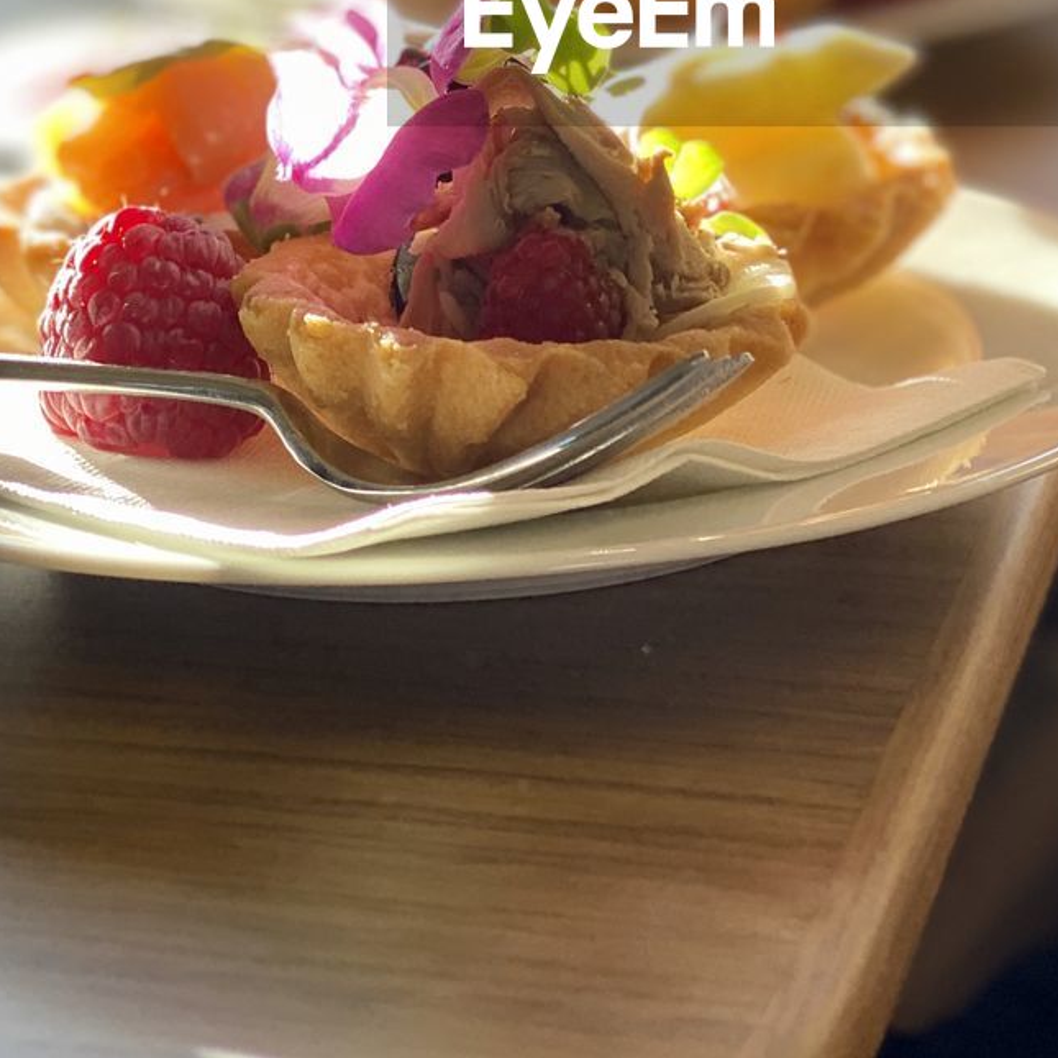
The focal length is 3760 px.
I'm curious how wide the raspberry near 150,325 is.
1. 2.4cm
2. 4.5cm
3. 8.4cm
Answer: 1. 2.4cm
What is the longest dimension of the orange fruit piece near 159,130?
1. 5.4cm
2. 2.5cm
3. 23.6cm
4. 11.3cm
Answer: 2. 2.5cm
Depth reading at the green leafy garnish near 520,25?
1. 36.5cm
2. 62.0cm
3. 21.5cm
Answer: 1. 36.5cm
Tell me the distance between the camera and the raspberry near 150,325.
1. 9.3cm
2. 70.8cm
3. 18.3cm
4. 36.0cm
Answer: 4. 36.0cm
The orange fruit piece near 159,130 is how far from the camera?
1. 115.1cm
2. 39.9cm
3. 56.8cm
4. 80.9cm
Answer: 2. 39.9cm
